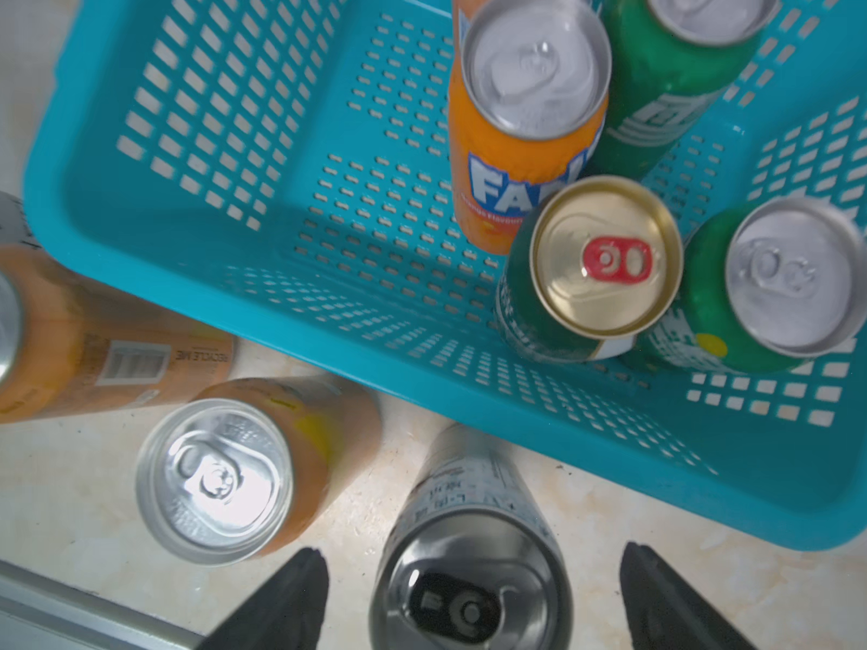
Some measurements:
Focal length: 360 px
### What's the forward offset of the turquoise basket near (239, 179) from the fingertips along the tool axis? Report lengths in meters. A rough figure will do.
It's 0.15 meters.

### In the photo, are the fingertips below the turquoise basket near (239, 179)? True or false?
True.

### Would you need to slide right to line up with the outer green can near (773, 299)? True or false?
true

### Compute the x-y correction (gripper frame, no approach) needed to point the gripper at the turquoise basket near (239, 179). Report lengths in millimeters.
Move the gripper 131 millimeters left and 73 millimeters up.

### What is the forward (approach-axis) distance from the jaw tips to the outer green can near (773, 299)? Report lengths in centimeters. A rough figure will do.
That'd be 6 centimeters.

